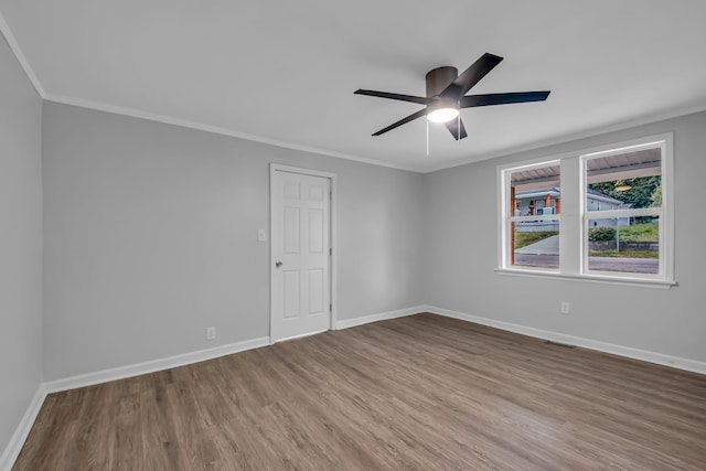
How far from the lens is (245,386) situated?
2.75m

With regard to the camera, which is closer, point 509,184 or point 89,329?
point 89,329

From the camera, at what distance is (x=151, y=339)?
10.0 feet

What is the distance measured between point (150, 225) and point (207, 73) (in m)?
1.59

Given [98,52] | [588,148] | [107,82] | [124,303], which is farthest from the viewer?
[588,148]

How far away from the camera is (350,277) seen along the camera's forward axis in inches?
183

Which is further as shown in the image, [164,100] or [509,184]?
[509,184]

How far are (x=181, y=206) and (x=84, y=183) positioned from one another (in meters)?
0.77

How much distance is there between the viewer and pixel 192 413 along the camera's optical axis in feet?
7.66

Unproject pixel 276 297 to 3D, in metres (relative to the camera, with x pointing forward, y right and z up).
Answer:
(3.92, -0.94, -0.76)

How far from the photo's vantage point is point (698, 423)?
7.14 feet

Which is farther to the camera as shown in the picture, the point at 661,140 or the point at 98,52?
the point at 661,140

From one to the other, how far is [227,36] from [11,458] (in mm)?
2735

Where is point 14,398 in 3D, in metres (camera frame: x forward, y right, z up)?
(1.93, -2.04, -0.99)

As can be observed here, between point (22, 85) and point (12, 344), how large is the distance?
1701mm

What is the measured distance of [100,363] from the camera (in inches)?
111

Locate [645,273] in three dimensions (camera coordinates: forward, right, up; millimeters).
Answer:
(3400, 3119, -399)

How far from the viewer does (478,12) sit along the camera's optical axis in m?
1.72

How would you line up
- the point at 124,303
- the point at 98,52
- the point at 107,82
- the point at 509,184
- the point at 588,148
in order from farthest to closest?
the point at 509,184 > the point at 588,148 > the point at 124,303 > the point at 107,82 > the point at 98,52

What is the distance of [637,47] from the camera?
203 cm

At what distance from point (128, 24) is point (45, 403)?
277cm

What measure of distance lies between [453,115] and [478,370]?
2358 millimetres

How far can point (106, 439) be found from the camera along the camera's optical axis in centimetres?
204
